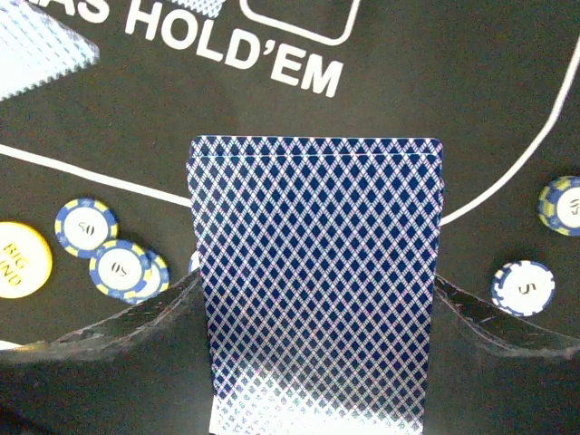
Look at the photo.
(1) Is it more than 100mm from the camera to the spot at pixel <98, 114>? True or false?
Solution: true
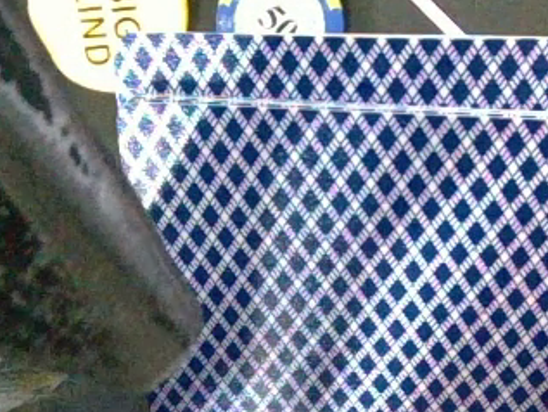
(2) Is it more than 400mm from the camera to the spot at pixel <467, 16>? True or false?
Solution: false
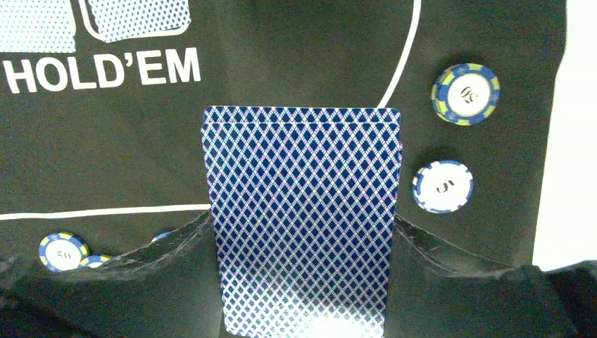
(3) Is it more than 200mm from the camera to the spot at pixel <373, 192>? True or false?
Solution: false
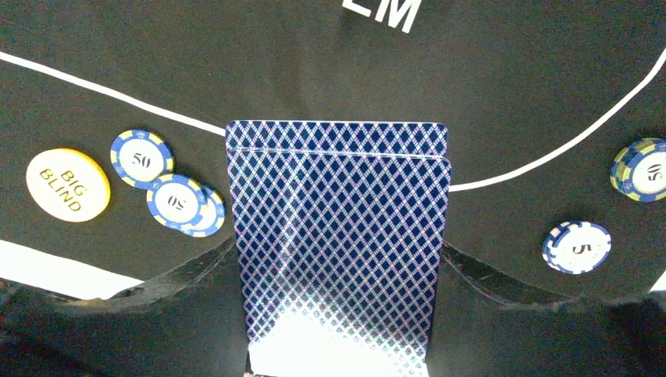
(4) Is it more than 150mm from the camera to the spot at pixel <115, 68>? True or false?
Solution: true
